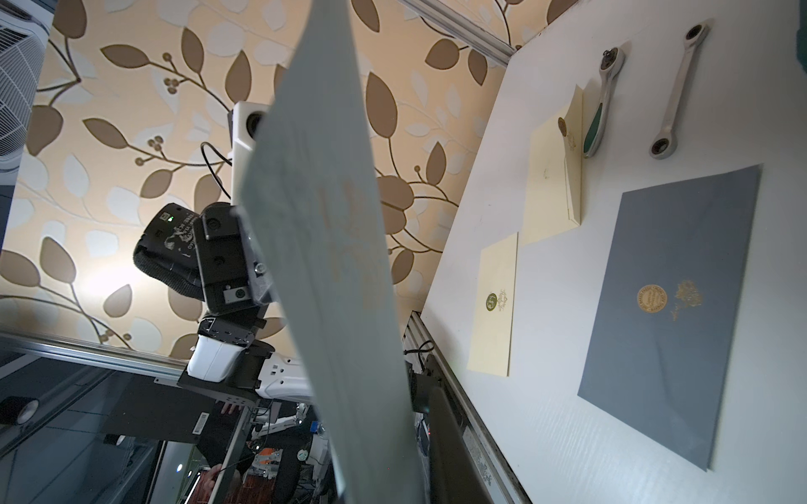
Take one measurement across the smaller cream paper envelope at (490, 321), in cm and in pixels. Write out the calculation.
Actual size ≈ 21.9 cm
Opposite edges: (487, 373), (497, 242)
Apparent size = √((497 − 487)² + (373 − 242)²) = 131 px
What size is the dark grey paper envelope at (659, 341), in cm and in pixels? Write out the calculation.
Actual size ≈ 21.7 cm
Opposite edges: (643, 433), (688, 180)
Apparent size = √((688 − 643)² + (433 − 180)²) = 257 px
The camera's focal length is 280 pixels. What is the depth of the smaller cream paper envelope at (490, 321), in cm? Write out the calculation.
Depth = focal length × actual size / apparent size = 280 × 21.9 / 131 = 46.8 cm
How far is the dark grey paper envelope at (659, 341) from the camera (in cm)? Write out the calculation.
Depth = focal length × actual size / apparent size = 280 × 21.7 / 257 = 23.6 cm
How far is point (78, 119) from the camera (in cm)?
58.4
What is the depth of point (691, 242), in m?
0.249
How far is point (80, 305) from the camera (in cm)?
64.2
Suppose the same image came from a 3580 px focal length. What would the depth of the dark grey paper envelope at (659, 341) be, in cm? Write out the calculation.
Depth = focal length × actual size / apparent size = 3580 × 21.7 / 257 = 302.3 cm
